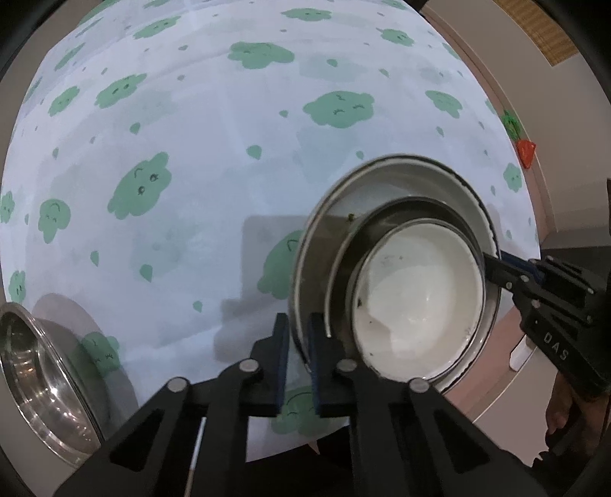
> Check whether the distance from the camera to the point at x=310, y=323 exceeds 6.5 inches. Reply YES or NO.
NO
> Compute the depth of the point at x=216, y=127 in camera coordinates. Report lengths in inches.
6.3 inches
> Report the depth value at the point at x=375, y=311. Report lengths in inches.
6.5 inches
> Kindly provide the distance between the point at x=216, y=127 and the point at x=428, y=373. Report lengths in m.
0.250 metres
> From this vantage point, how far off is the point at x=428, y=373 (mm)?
135 millimetres
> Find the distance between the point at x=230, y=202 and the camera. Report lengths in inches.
6.5 inches
